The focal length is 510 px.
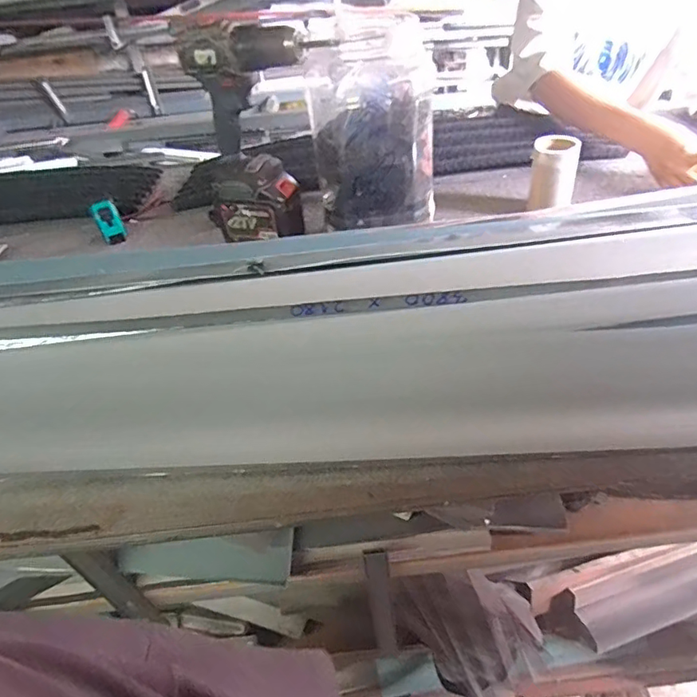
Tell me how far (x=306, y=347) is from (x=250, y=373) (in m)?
0.060

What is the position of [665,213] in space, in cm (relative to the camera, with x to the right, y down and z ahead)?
(38.9, -16.5, 61.6)

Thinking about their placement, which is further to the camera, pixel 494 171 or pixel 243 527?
pixel 494 171

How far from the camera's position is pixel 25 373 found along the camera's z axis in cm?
53.8

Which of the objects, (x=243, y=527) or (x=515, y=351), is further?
(x=515, y=351)

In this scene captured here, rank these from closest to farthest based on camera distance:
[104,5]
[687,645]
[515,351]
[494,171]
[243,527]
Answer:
[243,527] → [515,351] → [494,171] → [687,645] → [104,5]

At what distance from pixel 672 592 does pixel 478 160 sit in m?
0.805

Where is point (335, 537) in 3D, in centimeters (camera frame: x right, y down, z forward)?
(-1.6, 23.6, 62.6)

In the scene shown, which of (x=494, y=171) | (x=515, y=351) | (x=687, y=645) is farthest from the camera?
(x=687, y=645)

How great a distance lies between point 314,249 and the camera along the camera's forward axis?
2.129 ft

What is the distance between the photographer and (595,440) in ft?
1.468

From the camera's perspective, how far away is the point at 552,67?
0.950m

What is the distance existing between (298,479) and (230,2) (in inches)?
83.11

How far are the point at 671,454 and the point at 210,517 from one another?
0.411 metres

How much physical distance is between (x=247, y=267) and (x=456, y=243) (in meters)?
0.258

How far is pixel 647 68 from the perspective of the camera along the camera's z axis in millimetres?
1045

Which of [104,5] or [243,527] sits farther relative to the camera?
[104,5]

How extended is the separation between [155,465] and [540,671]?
1000mm

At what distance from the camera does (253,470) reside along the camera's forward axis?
1.523 ft

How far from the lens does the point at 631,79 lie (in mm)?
1062

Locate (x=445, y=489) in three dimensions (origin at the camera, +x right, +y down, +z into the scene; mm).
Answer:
(86, 126, 446)

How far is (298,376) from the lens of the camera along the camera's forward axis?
48.5 centimetres

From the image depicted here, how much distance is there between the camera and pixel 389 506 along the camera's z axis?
1.465 ft
